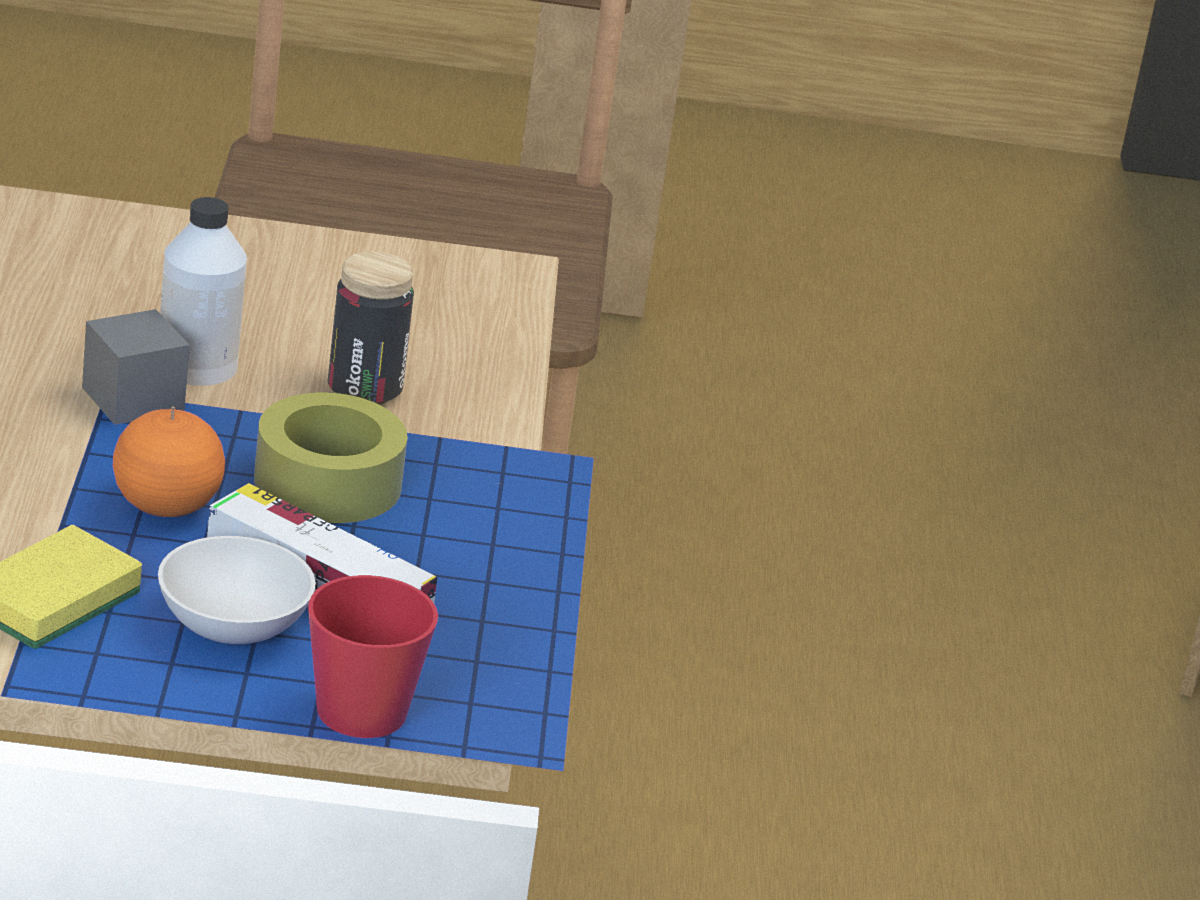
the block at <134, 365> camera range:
9 ft
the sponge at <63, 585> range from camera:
8 ft
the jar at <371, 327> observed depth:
9 ft
